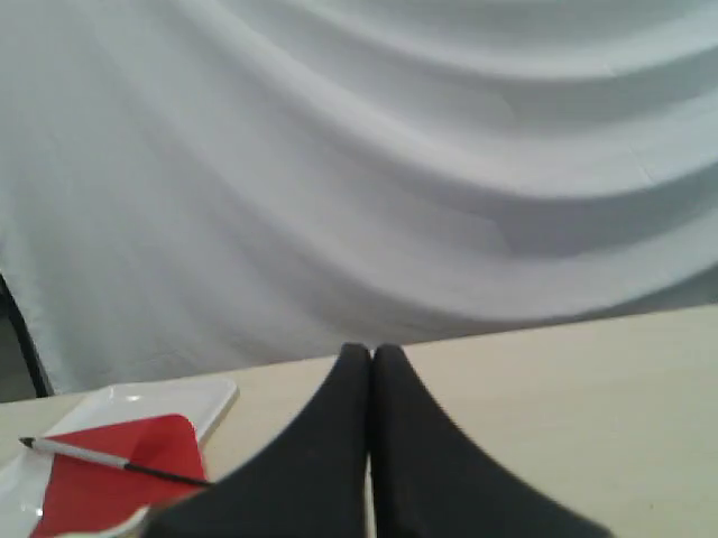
The segment joining the flag at (113, 472) and the surface at (623, 80) has a length of 3.8 ft.
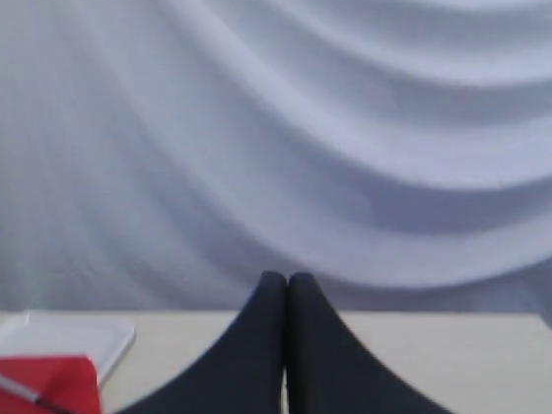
The segment joining the flag at (38, 402) and the surface at (252, 11) has a length of 3.1 ft.
